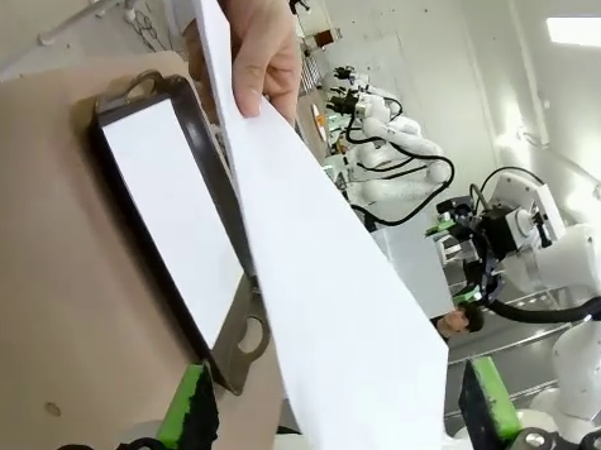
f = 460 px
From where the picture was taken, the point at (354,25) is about 184.8 in away.
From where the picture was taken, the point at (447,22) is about 181.0 in away.
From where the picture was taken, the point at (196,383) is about 4.9 in away.
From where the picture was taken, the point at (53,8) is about 68.7 in away.
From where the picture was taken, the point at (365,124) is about 87.3 in away.
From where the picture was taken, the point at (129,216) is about 17.8 in away.
